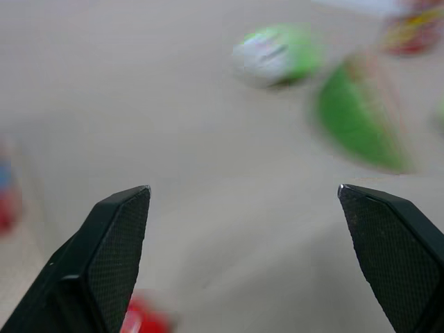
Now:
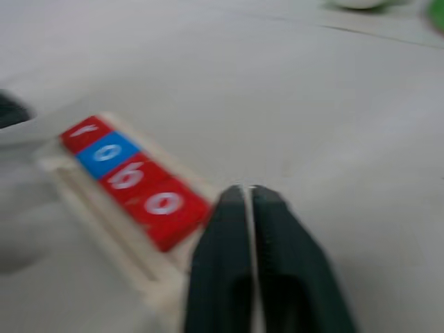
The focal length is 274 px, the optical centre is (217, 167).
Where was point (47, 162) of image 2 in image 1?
out of view
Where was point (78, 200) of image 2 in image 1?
out of view
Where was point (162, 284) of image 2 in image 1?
out of view
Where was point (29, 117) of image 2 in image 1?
out of view
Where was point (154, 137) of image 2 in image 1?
[40, 168]
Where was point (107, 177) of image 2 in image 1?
out of view
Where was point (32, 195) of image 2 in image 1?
out of view
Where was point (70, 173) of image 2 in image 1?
out of view
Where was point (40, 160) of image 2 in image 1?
out of view
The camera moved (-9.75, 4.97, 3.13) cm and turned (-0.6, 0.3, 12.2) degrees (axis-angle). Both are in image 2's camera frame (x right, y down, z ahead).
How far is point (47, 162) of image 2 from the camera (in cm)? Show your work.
Match in image 1: out of view, so can't triangulate
Depth ≈ 18.6 cm
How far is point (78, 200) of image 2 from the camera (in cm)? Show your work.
Match in image 1: out of view, so can't triangulate
Depth ≈ 15.8 cm
